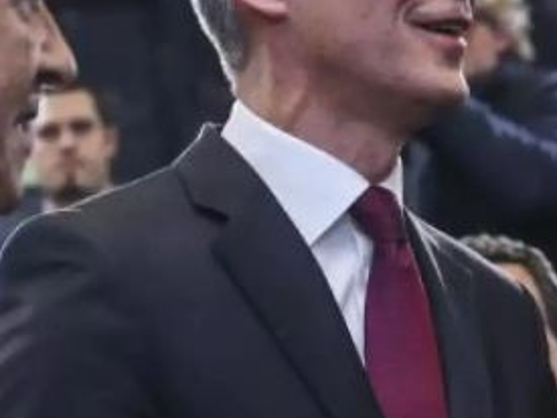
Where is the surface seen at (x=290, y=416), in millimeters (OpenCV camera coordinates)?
(10, 171, 2142)

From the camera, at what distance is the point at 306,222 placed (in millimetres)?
2277

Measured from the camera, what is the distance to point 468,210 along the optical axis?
435 cm

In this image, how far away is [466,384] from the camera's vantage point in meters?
2.26

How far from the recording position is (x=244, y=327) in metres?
2.18

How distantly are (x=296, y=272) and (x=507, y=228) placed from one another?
7.19ft

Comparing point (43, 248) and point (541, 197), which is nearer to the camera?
point (43, 248)

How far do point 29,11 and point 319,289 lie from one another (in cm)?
50

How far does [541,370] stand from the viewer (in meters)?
2.38

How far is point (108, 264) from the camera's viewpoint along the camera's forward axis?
7.09 feet

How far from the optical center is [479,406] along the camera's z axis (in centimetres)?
225

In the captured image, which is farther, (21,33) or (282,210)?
(282,210)

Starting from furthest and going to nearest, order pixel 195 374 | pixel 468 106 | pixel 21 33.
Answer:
pixel 468 106, pixel 195 374, pixel 21 33

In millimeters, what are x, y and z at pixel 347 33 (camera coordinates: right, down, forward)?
(62, -158, 2343)

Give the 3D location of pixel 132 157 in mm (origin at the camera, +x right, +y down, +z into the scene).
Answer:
(-330, -118, 5930)

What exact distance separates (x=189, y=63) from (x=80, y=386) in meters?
3.79

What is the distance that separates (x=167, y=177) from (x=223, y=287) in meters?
0.15

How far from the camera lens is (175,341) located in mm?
2151

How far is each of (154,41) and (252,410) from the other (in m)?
3.76

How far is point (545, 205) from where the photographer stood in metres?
4.33

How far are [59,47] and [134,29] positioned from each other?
13.1ft

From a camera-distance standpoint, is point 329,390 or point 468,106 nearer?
point 329,390

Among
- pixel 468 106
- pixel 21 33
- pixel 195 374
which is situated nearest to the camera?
pixel 21 33
